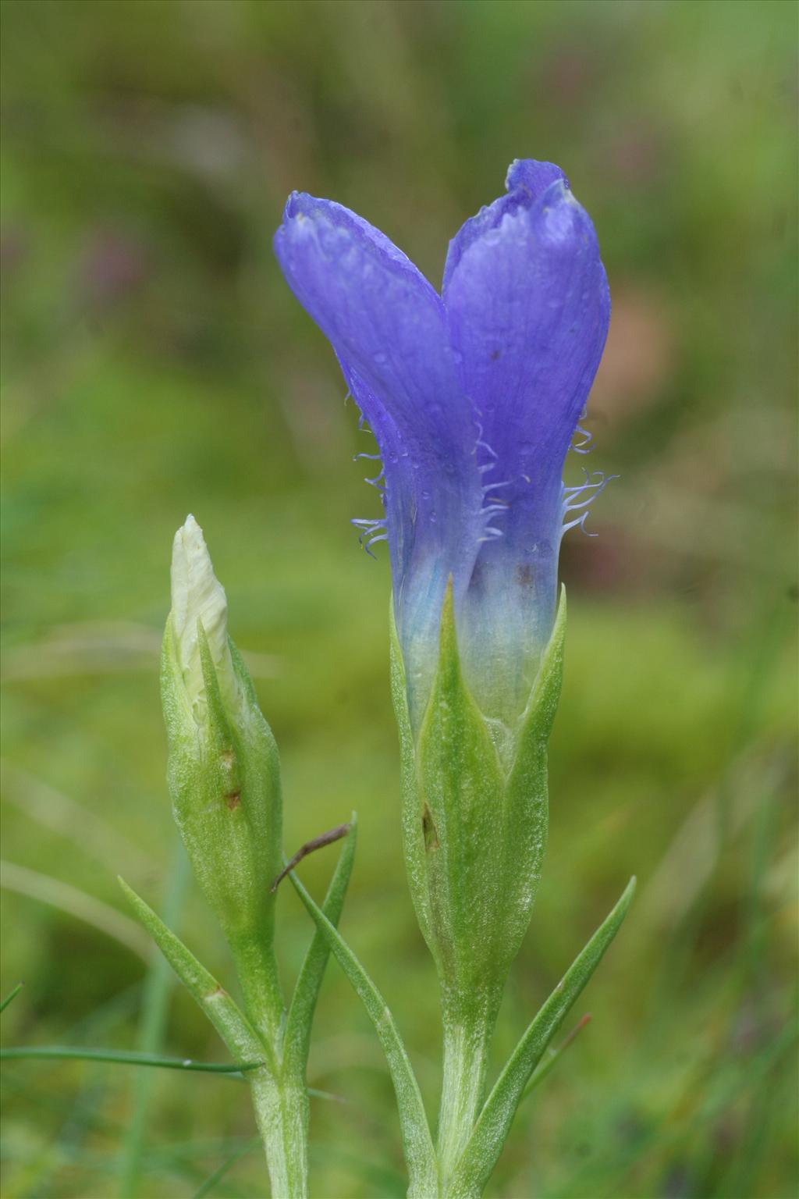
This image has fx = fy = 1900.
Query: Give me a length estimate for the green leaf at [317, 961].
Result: Roughly 0.4 in at its longest.
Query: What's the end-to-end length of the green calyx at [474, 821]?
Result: 0.7 in end to end.
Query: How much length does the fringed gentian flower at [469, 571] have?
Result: That's around 1.6 in.
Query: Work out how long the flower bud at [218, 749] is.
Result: It comes to about 0.7 in.
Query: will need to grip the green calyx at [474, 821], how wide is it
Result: The green calyx at [474, 821]: about 0.2 in.
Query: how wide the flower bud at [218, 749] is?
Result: The flower bud at [218, 749]: about 0.2 in.
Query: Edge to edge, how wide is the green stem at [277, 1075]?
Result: About 0.1 in, judging by the image.
